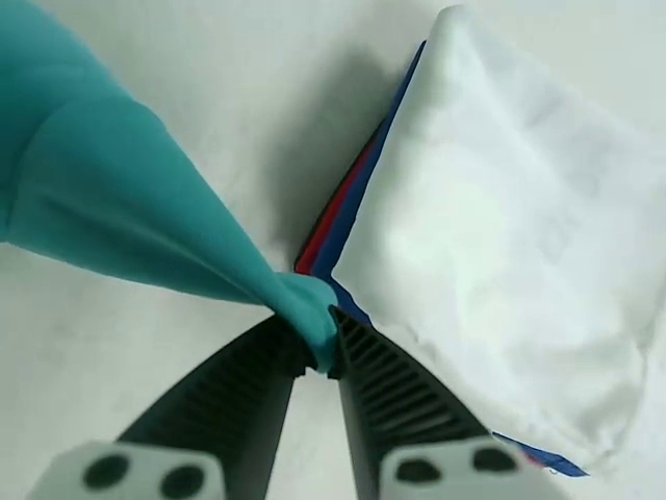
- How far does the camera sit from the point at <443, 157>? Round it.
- About 17 centimetres
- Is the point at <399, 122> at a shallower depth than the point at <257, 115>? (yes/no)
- Yes
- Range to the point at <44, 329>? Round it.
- About 21 centimetres
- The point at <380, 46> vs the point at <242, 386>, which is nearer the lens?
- The point at <242, 386>
